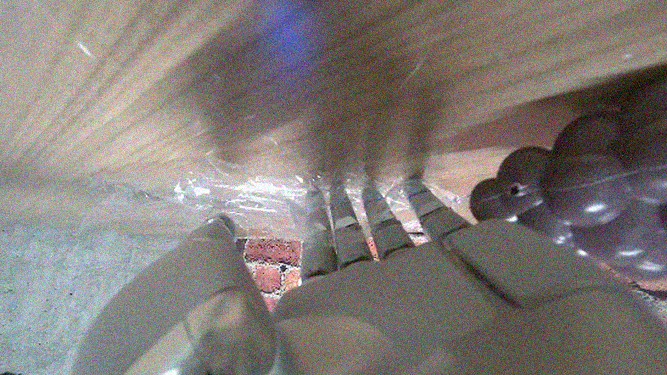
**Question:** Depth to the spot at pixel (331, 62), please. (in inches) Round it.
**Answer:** approximately 3 inches

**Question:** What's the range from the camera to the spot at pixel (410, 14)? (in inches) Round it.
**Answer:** approximately 3 inches

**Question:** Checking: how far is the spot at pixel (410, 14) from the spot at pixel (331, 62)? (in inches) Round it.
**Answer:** approximately 1 inch

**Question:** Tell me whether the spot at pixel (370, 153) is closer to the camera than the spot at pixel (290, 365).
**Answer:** no

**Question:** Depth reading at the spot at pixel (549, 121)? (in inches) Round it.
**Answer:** approximately 4 inches

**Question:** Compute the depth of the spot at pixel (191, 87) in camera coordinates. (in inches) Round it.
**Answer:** approximately 4 inches

